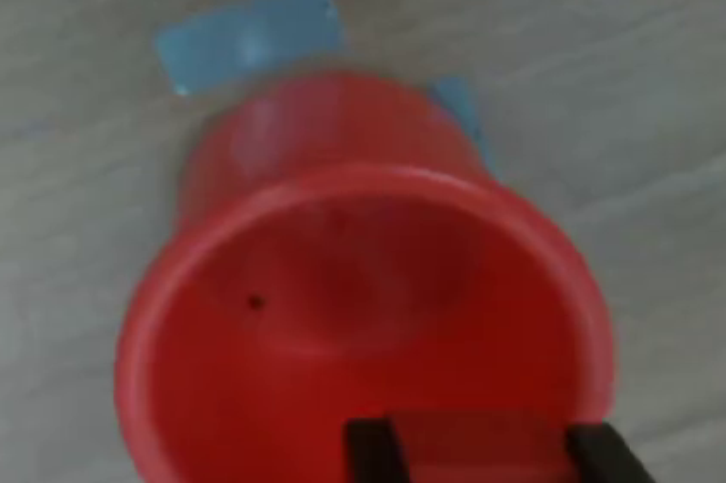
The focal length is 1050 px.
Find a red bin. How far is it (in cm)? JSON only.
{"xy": [358, 306], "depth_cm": 27.4}
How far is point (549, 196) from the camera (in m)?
0.270
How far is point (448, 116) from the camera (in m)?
0.253
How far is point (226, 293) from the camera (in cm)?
26.6
